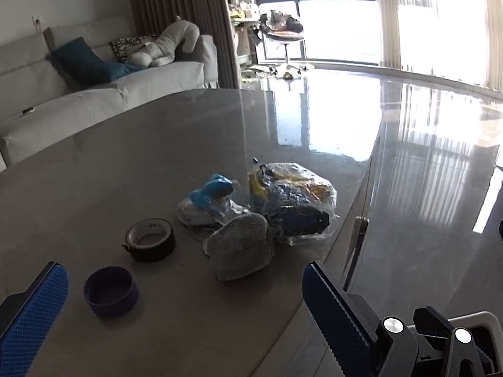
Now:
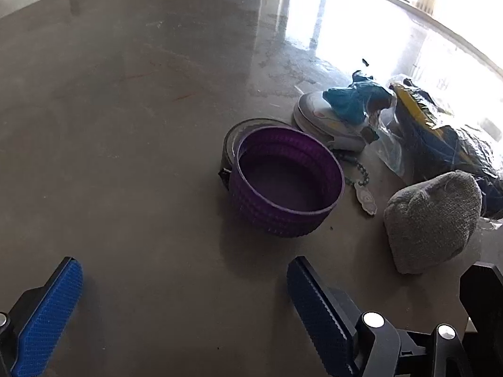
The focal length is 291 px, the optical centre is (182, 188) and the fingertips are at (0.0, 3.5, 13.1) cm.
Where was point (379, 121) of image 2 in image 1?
[229, 202]
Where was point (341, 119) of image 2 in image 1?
[197, 208]
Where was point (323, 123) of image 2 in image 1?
[186, 213]
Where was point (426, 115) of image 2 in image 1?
[260, 186]
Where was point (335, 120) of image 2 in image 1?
[194, 209]
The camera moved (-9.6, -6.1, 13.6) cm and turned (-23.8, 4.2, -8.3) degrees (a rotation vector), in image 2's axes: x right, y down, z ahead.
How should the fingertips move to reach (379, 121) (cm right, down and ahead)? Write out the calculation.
Same point in image 1: (229, 202)
Lens distortion: too large to triangulate
Depth by eye ≈ 15.6 cm
Right of the camera ≈ 13.0 cm
Down from the camera ≈ -4.4 cm
Offset = (right, down, depth) - fingertips = (13.0, -4.4, 15.6) - (0.0, 3.5, 13.1) = (13.0, -7.9, 2.5) cm
Between the fingers? no
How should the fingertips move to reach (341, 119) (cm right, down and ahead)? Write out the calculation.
Same point in image 1: (197, 208)
Lens distortion: too large to triangulate
Depth by eye ≈ 15.2 cm
Right of the camera ≈ 9.5 cm
Down from the camera ≈ -4.1 cm
Offset = (right, down, depth) - fingertips = (9.5, -4.1, 15.2) - (0.0, 3.5, 13.1) = (9.5, -7.6, 2.1) cm
Between the fingers? no
